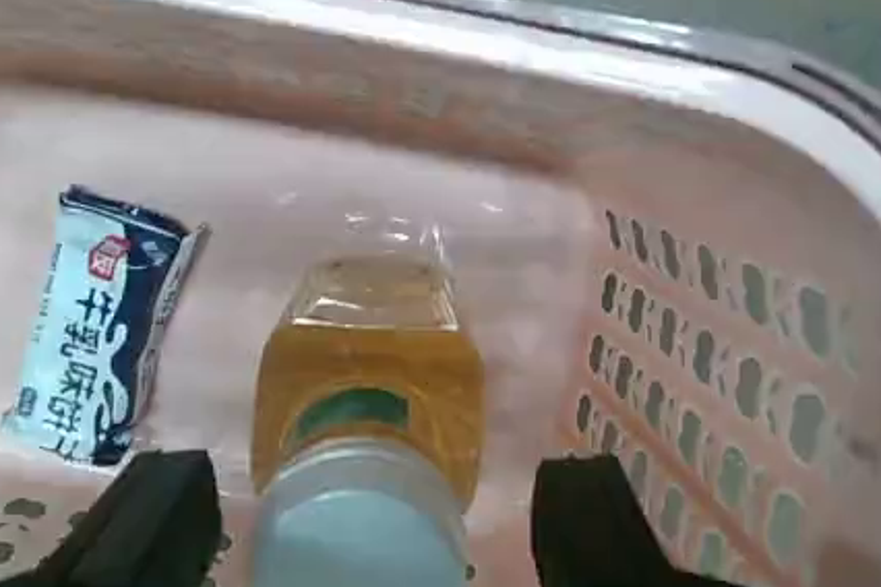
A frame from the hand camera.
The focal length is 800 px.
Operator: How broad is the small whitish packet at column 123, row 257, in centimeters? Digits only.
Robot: 4.1
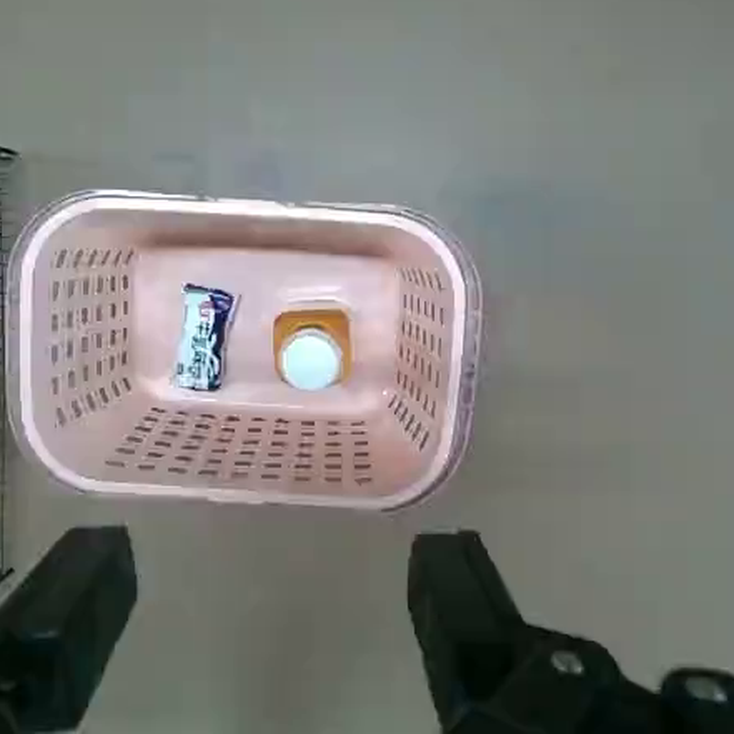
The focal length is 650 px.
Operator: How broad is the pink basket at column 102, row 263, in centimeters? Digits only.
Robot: 19.5
